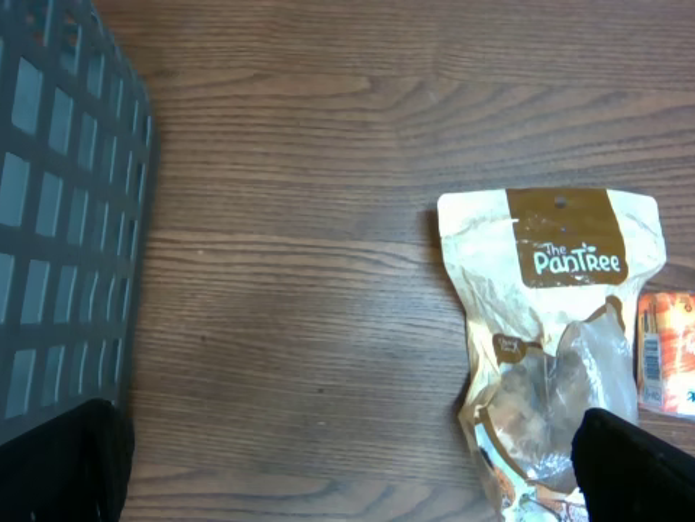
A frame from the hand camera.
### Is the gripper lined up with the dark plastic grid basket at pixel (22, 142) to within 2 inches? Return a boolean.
false

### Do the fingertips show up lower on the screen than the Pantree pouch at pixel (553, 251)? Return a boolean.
true

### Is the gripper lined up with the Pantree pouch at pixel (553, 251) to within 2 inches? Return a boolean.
false

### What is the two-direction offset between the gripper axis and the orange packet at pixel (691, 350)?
8.4 inches to the right / 4.1 inches down

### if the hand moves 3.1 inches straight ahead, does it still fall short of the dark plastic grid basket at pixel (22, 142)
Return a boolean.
true

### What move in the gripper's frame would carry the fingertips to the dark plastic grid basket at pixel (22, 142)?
4.8 inches to the left / 1.4 inches up / 4.2 inches forward

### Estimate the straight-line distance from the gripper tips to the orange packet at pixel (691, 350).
approximately 11.4 inches

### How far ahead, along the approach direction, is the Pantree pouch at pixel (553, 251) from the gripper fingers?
approximately 7.3 inches

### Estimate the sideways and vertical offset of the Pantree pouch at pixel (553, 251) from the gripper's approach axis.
4.9 inches to the right / 1.8 inches down

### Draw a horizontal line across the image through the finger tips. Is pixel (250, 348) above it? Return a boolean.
true

